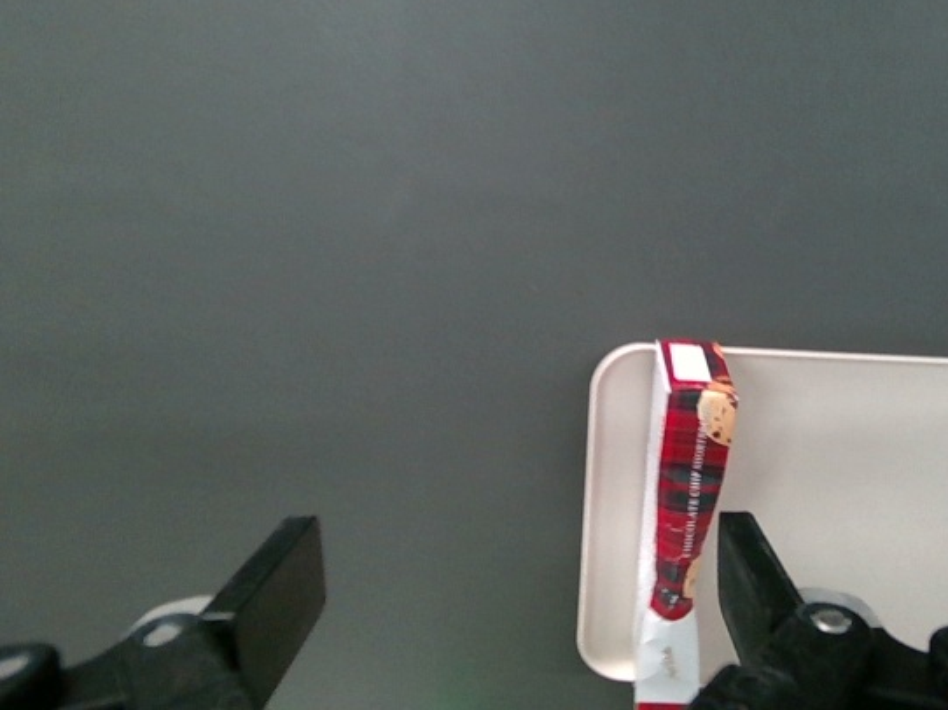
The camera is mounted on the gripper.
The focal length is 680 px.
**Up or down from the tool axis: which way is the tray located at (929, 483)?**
down

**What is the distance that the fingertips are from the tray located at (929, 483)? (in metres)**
0.421 m

